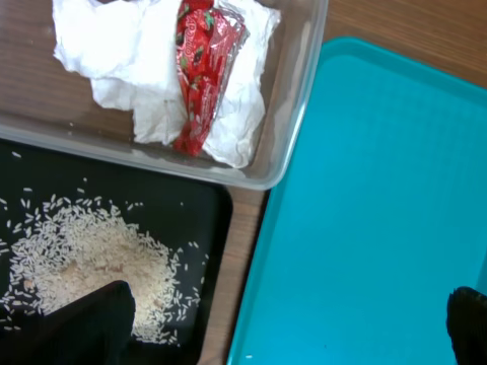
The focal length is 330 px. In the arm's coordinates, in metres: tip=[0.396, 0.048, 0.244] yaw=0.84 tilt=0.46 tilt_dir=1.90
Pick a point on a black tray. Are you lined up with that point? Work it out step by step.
Black tray: pixel (51, 171)
Spot straight below the gripper: (232, 203)
Gap right in the image ≈ -0.162 m
Gap up in the image ≈ 0.031 m
Image right, in the arm's axes = (cos(yaw), sin(yaw)) = (cos(0.84), sin(0.84)) = (0.667, 0.745)
Image up, in the arm's axes = (-sin(yaw), cos(yaw)) = (-0.745, 0.667)
Move = gap right · image right + gap up · image up = -0.162 · (0.667, 0.745) + 0.031 · (-0.745, 0.667) = (-0.131, -0.100) m
Goal = tip + move = (0.396, 0.048) + (-0.131, -0.100) = (0.265, -0.052) m
Length of the move = √((-0.131)² + (-0.100)²) = 0.165 m
Lined up (within 0.02 m)? 0.165 ≥ 0.02, so no
